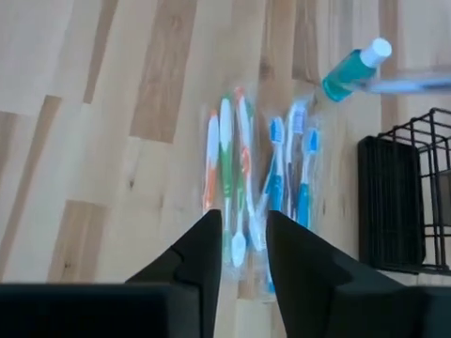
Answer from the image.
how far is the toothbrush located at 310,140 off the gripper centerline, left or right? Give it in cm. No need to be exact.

9 cm to the right

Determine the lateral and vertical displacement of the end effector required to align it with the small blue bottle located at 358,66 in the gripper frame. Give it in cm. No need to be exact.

15 cm to the right; 5 cm up

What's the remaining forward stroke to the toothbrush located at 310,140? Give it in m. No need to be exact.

0.23 m

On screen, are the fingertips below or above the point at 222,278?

above

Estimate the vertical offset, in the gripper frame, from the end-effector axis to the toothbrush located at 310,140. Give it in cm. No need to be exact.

3 cm down

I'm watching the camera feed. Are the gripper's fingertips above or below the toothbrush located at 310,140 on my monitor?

below

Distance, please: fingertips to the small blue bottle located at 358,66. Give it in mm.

299 mm

